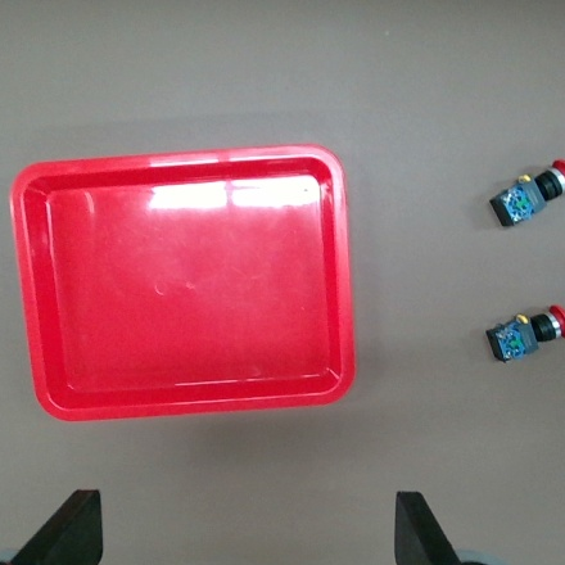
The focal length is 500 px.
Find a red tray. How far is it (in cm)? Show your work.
Location: (27, 284)
Edges: (23, 294), (349, 272)
Span in the image = √((349 - 23)² + (294 - 272)²) = 327 px
Real span ≈ 33.2 cm
Distance = focal length × real span / span in the image = 500 × 33.2 / 327 = 50.8 cm
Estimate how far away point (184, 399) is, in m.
0.523
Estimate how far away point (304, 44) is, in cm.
50.4
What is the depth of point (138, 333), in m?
0.538
